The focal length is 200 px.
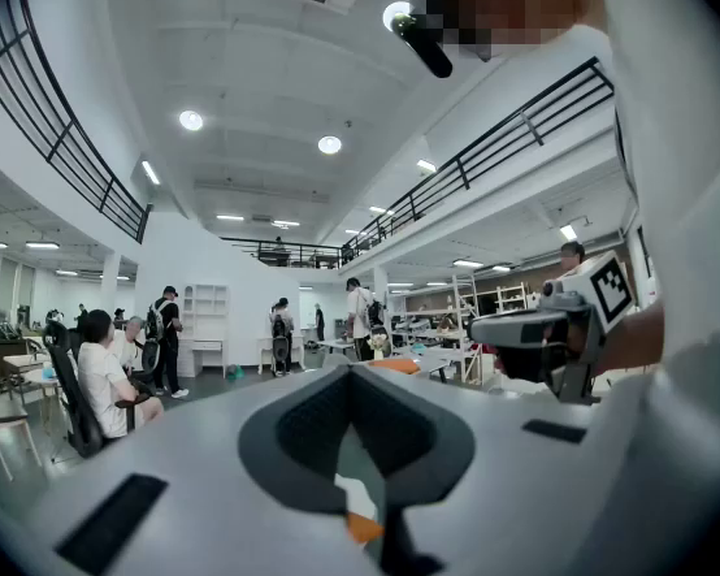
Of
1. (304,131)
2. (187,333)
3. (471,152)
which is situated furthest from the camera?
(304,131)

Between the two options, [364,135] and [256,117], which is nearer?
[256,117]

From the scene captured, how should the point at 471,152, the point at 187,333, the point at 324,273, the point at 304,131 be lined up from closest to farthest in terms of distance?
the point at 471,152
the point at 187,333
the point at 304,131
the point at 324,273

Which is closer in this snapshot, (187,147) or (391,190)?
(187,147)

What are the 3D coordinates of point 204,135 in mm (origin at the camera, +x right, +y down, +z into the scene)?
(-4351, -4195, 3601)

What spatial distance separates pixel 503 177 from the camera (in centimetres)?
201.0

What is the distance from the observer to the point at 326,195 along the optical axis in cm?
755.4

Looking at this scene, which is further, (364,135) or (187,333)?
(364,135)

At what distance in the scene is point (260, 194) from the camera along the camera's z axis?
6762 mm

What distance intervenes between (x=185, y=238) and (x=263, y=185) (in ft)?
13.174

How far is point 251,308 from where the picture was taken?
166.23 inches

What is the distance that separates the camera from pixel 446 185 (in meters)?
3.221

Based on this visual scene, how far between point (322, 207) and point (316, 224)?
1.573 m

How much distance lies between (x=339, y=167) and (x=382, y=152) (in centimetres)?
187.8

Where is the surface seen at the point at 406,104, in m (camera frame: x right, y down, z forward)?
(1.156, -4.307, 3.466)

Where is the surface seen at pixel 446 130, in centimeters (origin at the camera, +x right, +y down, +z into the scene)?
(178.5, -311.4, 305.9)

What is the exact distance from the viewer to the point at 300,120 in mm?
3944

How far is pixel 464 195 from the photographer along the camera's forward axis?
259.8 centimetres

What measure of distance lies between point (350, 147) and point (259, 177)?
11.355 ft

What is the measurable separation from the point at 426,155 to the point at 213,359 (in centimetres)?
786.2

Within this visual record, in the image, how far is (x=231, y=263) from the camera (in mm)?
4055

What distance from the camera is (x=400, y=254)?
164.71 inches

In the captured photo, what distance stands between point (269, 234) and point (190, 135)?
638.6 cm
